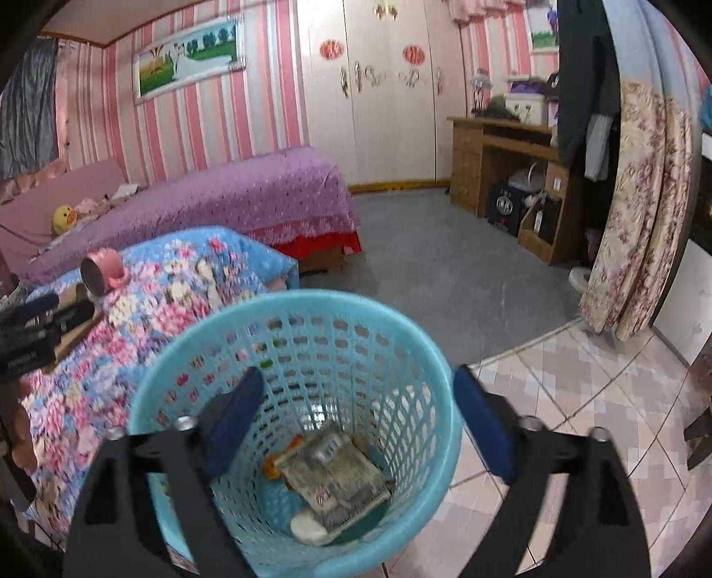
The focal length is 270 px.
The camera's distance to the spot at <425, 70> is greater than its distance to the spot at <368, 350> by 1614 mm.
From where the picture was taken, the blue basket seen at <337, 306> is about 260 mm away.
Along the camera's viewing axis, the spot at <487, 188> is 1683 mm out.
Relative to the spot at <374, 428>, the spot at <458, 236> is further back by 1243 mm.
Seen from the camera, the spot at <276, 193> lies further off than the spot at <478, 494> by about 518 mm.
